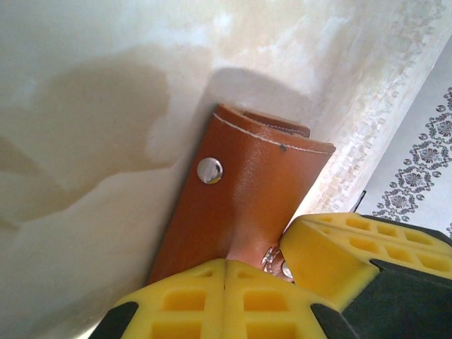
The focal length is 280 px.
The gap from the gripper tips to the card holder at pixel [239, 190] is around 4 cm.
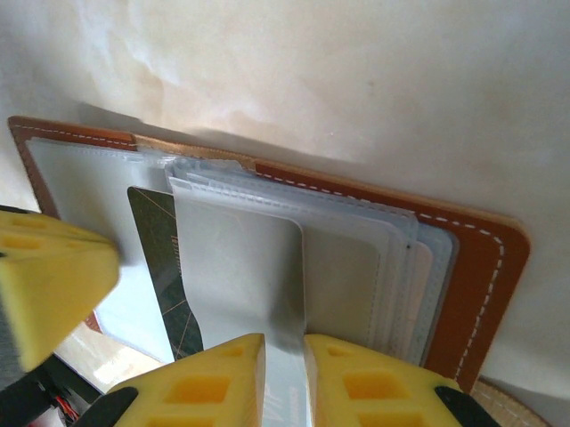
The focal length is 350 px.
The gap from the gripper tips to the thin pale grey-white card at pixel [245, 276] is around 2 cm.
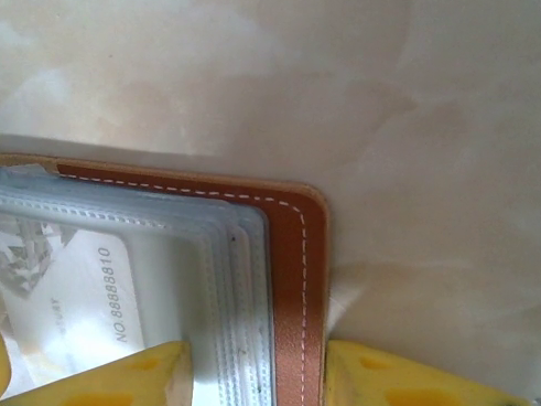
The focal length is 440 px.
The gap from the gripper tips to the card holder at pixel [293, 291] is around 2 cm.
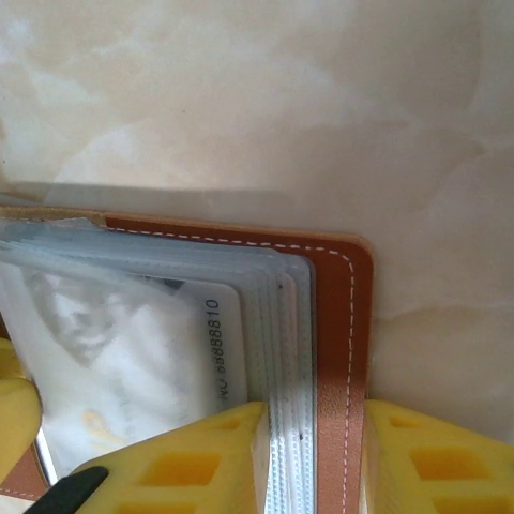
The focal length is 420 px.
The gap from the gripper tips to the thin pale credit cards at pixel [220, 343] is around 3 cm.
